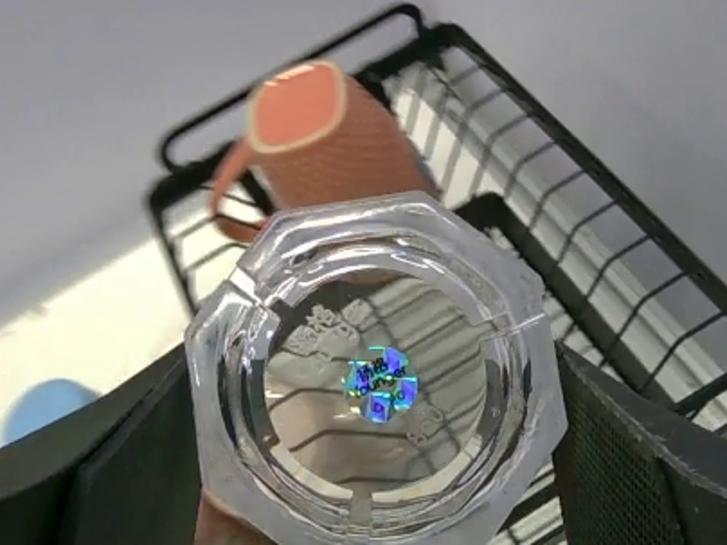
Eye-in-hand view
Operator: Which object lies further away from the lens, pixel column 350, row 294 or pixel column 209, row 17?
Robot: pixel column 209, row 17
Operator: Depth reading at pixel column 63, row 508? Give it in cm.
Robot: 7.5
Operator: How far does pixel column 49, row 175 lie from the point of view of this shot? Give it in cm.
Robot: 66.5
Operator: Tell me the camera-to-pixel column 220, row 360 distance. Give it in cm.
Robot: 12.5
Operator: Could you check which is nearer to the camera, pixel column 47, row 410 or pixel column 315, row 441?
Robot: pixel column 315, row 441
